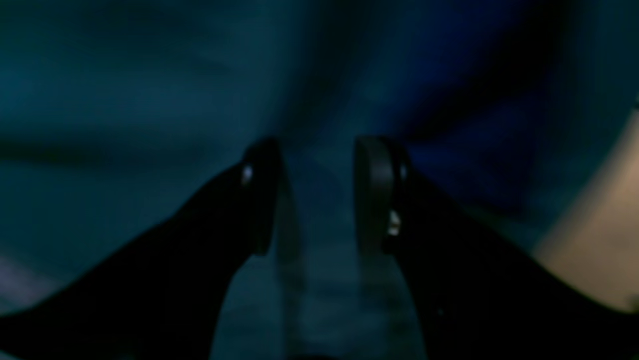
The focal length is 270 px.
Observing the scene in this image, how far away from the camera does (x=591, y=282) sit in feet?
0.522

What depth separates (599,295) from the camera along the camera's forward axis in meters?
0.164

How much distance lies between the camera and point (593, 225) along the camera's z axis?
14.2 centimetres

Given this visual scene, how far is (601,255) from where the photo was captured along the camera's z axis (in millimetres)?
152
